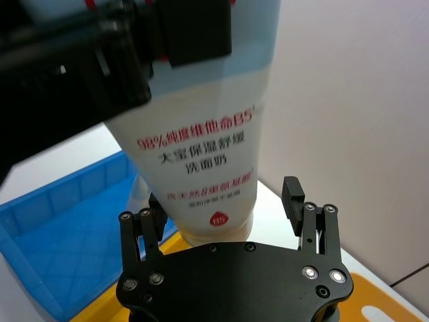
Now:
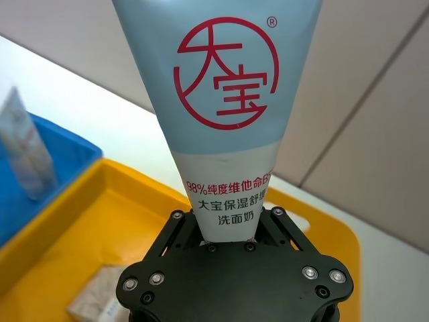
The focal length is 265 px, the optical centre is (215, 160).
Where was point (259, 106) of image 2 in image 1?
moved
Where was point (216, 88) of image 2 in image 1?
out of view
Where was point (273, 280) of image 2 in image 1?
on the gripper
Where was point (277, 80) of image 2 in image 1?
moved
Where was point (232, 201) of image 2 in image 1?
moved
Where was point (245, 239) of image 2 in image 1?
moved
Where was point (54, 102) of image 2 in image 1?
hidden
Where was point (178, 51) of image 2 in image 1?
out of view
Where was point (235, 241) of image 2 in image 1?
moved
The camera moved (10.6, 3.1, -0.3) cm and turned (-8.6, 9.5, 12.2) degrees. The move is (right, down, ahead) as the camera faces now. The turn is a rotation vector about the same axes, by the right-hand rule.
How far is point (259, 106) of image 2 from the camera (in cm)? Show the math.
In image 1: it moved, so can't triangulate
Depth by eye: about 8.7 cm
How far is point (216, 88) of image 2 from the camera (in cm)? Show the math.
In image 1: out of view, so can't triangulate
Depth by eye: about 8.1 cm
